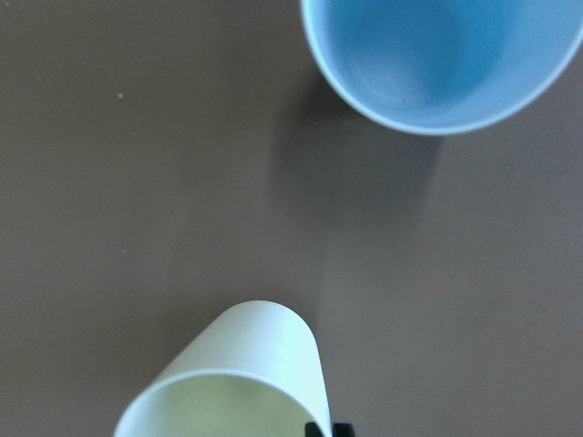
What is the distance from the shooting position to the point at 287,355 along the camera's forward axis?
162 mm

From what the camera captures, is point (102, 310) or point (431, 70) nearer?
point (431, 70)

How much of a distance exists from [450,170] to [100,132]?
0.18 meters

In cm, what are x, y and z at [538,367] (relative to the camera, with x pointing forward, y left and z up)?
(21.2, -12.4, -7.6)

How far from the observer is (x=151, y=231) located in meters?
0.22

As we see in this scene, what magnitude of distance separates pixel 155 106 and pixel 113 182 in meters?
0.05

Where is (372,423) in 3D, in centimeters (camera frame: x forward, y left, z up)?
(22.9, -4.3, -11.3)

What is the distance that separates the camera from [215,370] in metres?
0.14

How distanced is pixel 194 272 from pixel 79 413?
0.12m

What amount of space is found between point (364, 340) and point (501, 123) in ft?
0.41

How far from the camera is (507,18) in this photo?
0.15m

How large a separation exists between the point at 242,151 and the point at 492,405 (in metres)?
0.18

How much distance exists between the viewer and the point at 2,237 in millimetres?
237

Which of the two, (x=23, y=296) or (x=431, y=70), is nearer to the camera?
(x=431, y=70)

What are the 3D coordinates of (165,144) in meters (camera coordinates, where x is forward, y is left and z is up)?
(0.215, 0.065, 0.037)

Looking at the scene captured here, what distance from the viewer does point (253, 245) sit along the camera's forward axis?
8.61 inches

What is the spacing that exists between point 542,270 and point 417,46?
0.12m

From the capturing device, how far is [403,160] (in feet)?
0.66

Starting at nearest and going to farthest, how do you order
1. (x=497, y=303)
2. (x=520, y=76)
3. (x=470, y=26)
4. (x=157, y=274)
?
(x=520, y=76), (x=470, y=26), (x=497, y=303), (x=157, y=274)

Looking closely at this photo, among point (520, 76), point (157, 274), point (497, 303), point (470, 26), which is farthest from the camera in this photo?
point (157, 274)

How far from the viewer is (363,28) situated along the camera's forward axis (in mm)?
191

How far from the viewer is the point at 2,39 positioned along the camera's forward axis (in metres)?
0.21
